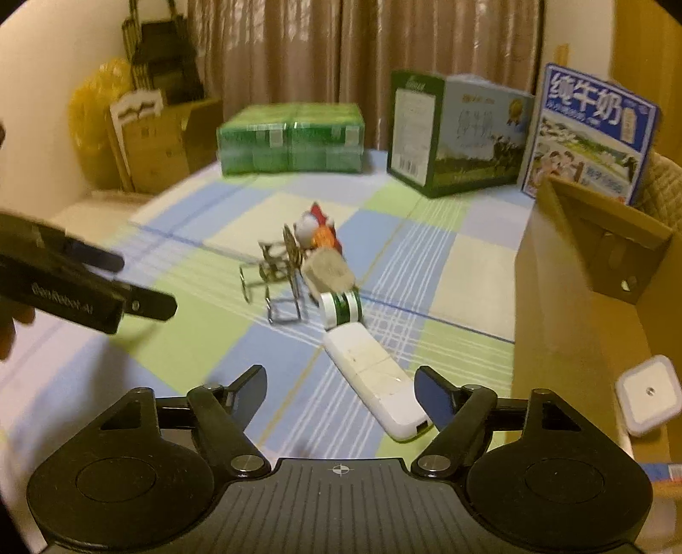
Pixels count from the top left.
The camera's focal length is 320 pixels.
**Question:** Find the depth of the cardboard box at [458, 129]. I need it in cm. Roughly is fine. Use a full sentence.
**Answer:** Looking through the camera, the cardboard box at [458, 129] is about 42 cm away.

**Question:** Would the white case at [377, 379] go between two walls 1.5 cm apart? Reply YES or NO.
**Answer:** NO

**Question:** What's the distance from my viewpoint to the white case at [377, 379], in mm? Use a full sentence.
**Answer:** Looking through the camera, the white case at [377, 379] is about 226 mm away.

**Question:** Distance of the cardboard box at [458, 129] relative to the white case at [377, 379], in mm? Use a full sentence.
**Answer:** The cardboard box at [458, 129] lies at a distance from the white case at [377, 379] of about 404 mm.

